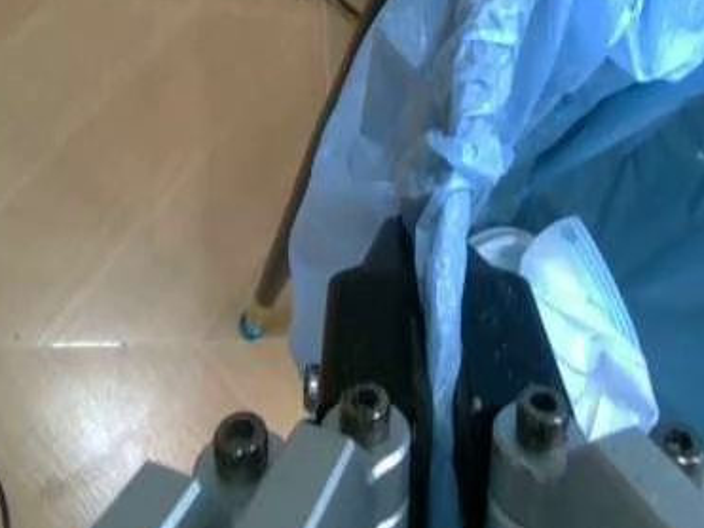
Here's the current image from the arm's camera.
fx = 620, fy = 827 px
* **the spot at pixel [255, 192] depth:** 89.0 centimeters
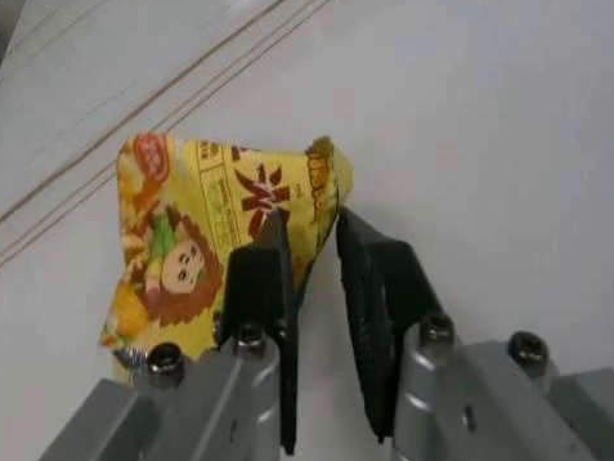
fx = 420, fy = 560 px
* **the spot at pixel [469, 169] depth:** 14.0 centimeters
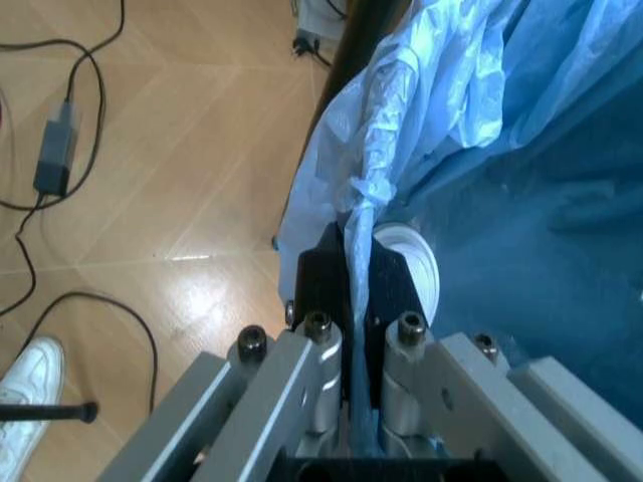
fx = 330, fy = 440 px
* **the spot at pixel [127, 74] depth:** 80.2 centimeters
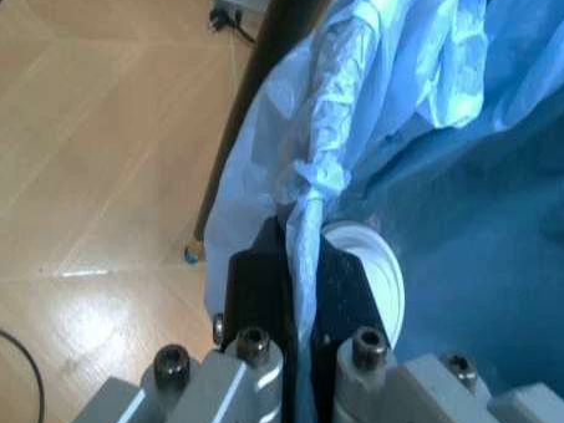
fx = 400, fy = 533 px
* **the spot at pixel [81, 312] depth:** 73.7 centimeters
